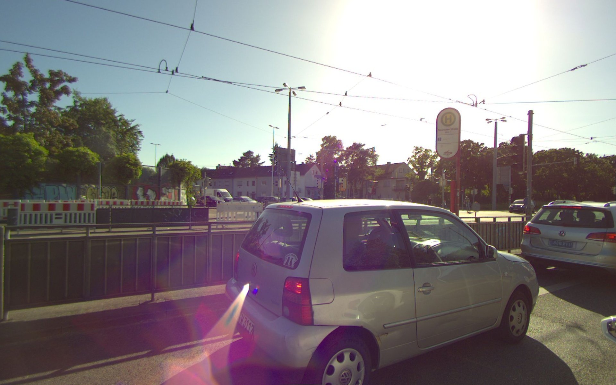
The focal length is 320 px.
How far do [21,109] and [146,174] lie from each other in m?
18.2

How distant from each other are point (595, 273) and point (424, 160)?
227 ft

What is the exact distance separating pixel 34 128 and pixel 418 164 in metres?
66.2

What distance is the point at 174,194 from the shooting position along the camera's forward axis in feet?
89.8

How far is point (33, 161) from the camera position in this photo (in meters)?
18.5

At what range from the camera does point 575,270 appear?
663 centimetres

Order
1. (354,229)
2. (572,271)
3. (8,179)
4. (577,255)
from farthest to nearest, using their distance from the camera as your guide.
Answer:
1. (8,179)
2. (572,271)
3. (577,255)
4. (354,229)

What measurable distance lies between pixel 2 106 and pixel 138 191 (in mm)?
9933

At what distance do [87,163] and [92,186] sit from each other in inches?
63.2

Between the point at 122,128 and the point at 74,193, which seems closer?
the point at 74,193

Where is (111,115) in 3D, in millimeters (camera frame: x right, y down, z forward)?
(-27165, -10452, 43178)

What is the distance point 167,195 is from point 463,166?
57.8 meters

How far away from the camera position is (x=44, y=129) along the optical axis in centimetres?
2115

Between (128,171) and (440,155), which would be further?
(128,171)

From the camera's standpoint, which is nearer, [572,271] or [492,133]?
[572,271]

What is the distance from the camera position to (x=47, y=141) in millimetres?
23372

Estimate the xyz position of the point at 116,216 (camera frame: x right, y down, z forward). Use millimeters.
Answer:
(-7317, 789, 11926)

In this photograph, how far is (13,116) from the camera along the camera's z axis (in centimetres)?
2160

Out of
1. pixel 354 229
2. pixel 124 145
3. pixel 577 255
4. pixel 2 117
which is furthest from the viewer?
pixel 124 145

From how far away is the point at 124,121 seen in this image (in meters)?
44.4

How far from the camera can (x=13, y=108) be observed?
21.0 metres

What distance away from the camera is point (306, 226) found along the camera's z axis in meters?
2.25

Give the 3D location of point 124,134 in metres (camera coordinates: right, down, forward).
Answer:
(-25.73, -8.02, 43.86)
